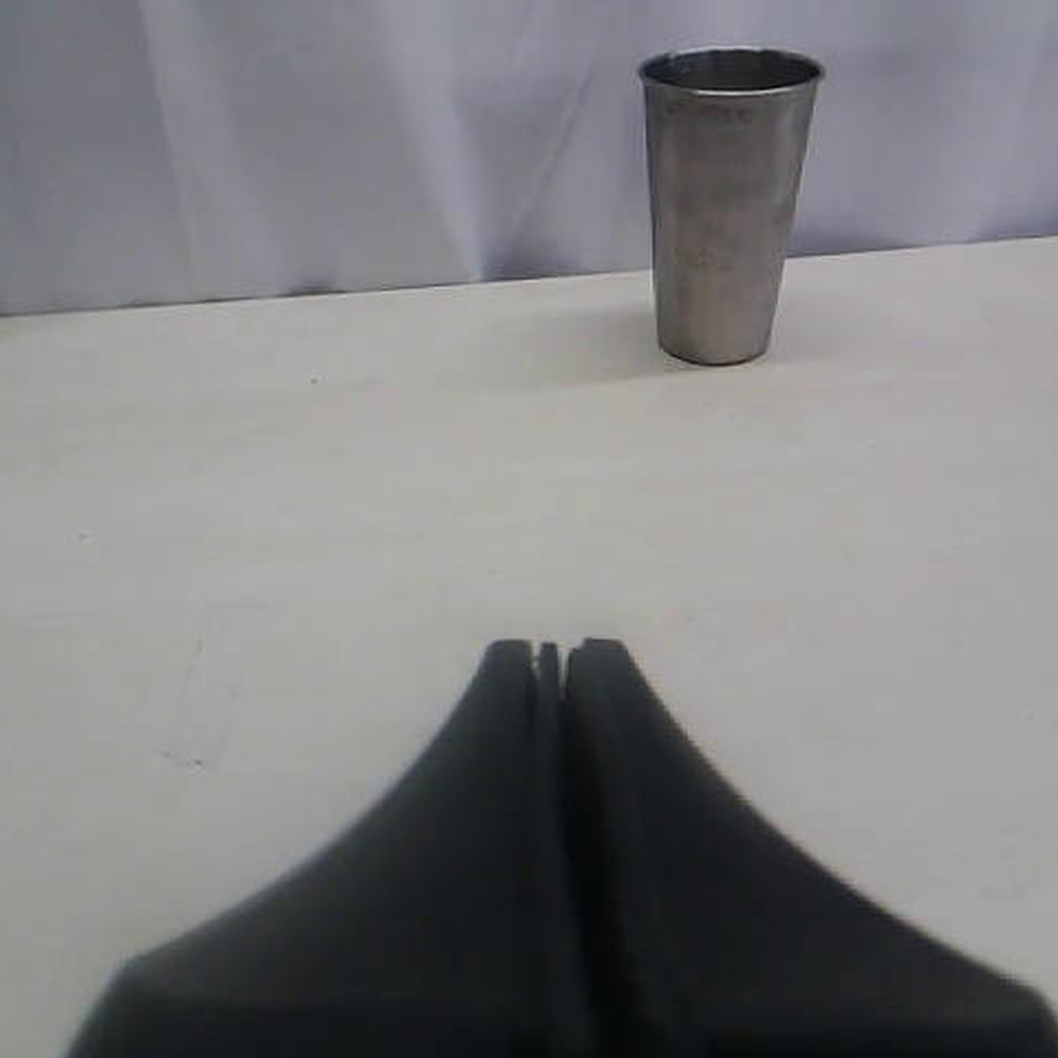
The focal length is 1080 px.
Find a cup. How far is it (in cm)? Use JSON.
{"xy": [726, 201], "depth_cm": 51.5}
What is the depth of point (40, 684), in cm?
38.6
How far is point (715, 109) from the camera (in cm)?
48.6
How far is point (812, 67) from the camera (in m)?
0.517
